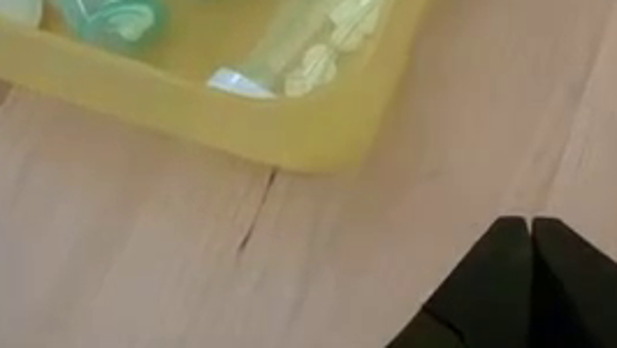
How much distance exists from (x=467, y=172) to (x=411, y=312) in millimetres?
38

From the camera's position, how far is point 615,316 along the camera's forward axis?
0.228ft

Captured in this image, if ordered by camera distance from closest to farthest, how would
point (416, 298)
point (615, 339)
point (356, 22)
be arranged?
point (615, 339) < point (416, 298) < point (356, 22)

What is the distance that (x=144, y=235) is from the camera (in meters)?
0.200

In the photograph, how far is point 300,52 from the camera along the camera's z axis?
0.207 metres

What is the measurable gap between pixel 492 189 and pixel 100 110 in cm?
10.4

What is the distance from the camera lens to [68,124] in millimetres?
213

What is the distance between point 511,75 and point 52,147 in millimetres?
122

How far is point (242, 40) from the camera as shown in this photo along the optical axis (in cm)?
21.3

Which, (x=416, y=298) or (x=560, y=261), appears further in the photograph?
(x=416, y=298)

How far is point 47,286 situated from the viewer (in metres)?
0.200

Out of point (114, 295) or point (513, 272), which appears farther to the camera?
point (114, 295)

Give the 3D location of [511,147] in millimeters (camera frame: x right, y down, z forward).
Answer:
(54, -7, 193)

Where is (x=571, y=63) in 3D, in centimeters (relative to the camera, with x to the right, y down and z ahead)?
(7.2, -3.0, 19.7)

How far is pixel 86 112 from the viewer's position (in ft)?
0.699

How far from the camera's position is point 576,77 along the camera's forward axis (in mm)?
196

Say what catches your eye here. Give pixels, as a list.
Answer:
- yellow bin [131,84]
